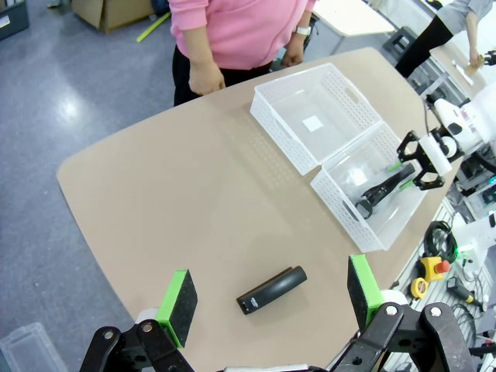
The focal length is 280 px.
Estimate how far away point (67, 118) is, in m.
1.426
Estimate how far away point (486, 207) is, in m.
2.065
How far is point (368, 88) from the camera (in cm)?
83.6
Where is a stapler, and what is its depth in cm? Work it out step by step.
Position in the image: (271, 289)
Edges: (267, 280), (277, 298)
Apparent size = sqrt((277 - 267)**2 + (298 - 280)**2) = 21 px
True size ~ 3.4 cm
Depth = focal length * true size / apparent size = 280 * 3.4 / 21 = 45.3 cm
